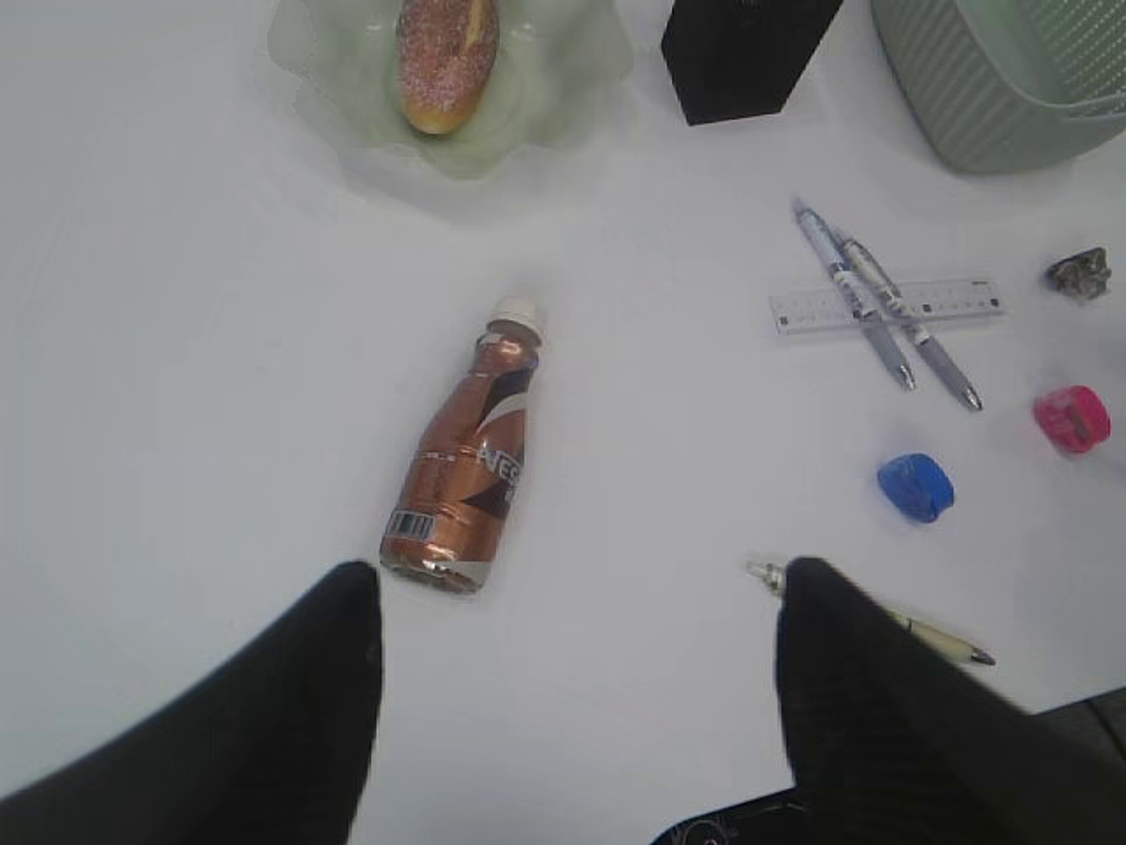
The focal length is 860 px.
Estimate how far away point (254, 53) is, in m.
0.576
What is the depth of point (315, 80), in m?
0.540
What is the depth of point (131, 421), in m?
0.479
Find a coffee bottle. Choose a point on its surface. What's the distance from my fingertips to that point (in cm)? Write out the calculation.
Where the fingertips would meet: pixel (580, 621), depth: about 12.0 cm
Coffee bottle: pixel (470, 477), depth: about 43.8 cm
Ahead = object depth - fingertip depth = 43.8 - 12.0 = 31.8 cm
Right of the fingertips: about -5.0 cm
Down from the fingertips: about 1.1 cm
Total distance = sqrt(ahead^2 + right^2 + down^2) = sqrt(31.8^2 + (-5.0)^2 + 1.1^2) = 32.2 cm
